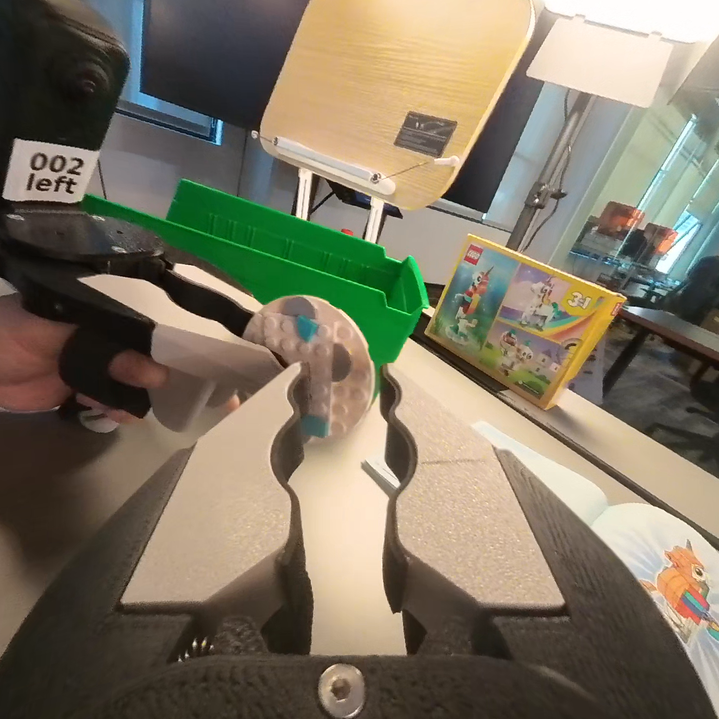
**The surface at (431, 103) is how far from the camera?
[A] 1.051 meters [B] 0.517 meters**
[B]

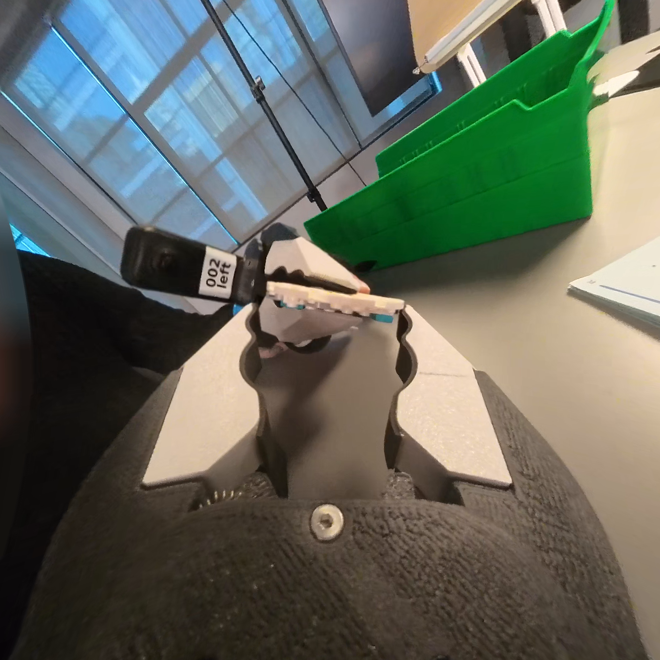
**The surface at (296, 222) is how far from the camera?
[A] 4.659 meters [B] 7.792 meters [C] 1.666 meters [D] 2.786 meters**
[D]

